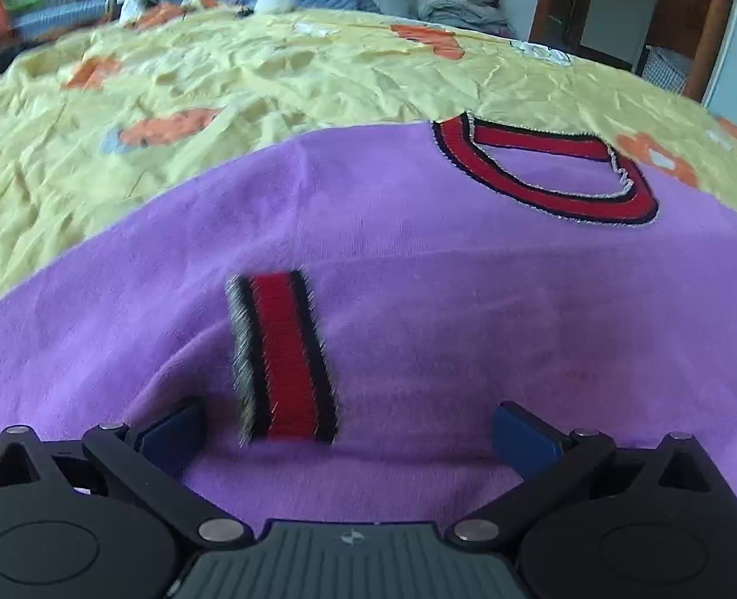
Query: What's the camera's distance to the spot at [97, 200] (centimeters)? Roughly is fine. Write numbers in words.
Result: Twenty-one centimetres
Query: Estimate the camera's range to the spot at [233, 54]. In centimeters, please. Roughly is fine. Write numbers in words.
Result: Thirty-eight centimetres
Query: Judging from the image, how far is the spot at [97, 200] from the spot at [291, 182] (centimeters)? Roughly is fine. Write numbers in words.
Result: Eleven centimetres
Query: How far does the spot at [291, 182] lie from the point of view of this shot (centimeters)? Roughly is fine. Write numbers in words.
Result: Twenty-three centimetres
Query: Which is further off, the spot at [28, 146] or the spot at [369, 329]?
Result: The spot at [28, 146]
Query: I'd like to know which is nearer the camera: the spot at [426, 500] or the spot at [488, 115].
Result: The spot at [426, 500]
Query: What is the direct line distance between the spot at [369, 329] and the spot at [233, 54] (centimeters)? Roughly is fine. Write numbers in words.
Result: Thirty-six centimetres
